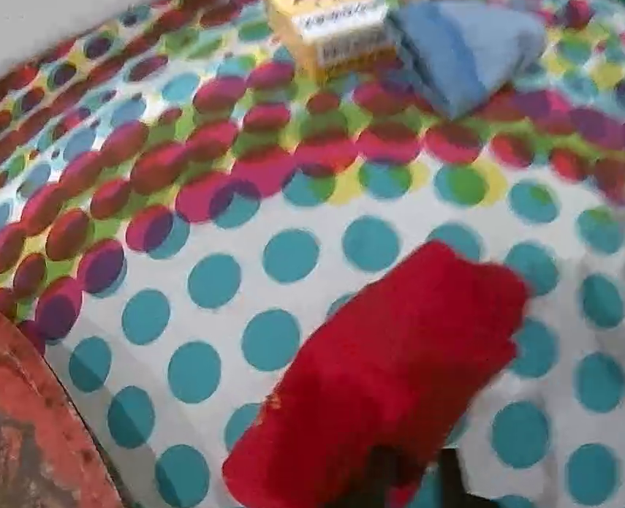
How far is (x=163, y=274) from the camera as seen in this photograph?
0.192 meters

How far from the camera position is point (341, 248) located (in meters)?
0.185

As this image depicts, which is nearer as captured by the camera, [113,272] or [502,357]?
[502,357]

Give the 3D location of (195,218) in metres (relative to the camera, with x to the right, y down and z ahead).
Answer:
(-0.054, -0.018, 0.202)

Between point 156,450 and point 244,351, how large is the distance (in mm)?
54

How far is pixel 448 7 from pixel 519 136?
7.6cm

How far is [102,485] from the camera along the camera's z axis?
120mm

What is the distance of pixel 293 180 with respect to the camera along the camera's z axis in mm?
204

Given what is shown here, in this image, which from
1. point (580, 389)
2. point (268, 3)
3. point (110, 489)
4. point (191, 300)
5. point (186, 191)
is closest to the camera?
point (110, 489)

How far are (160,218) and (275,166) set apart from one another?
5.9cm

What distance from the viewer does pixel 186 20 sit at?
0.285 meters

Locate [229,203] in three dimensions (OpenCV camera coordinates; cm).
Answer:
(-3.8, -2.4, 20.3)

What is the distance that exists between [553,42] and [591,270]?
6.51 inches

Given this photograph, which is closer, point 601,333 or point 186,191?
point 601,333

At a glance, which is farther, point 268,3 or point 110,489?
point 268,3

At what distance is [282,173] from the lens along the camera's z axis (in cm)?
20.6

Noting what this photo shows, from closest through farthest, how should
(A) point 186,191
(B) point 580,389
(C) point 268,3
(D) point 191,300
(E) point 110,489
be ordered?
1. (E) point 110,489
2. (B) point 580,389
3. (D) point 191,300
4. (A) point 186,191
5. (C) point 268,3

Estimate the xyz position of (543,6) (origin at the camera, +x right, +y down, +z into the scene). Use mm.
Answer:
(149, -188, 256)

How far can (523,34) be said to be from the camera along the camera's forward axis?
18.6cm

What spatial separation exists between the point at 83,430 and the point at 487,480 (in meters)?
0.143

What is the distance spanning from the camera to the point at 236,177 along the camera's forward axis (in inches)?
8.23

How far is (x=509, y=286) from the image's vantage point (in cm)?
16.0

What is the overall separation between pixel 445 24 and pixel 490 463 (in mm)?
197
